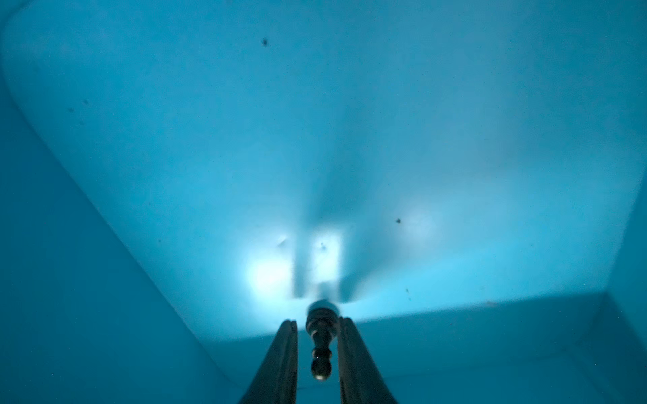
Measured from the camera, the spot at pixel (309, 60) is 62 millimeters away.
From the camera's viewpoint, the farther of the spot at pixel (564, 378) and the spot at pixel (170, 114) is the spot at pixel (564, 378).
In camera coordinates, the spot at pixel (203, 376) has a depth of 118 millimeters.
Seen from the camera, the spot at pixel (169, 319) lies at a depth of 108 millimeters.
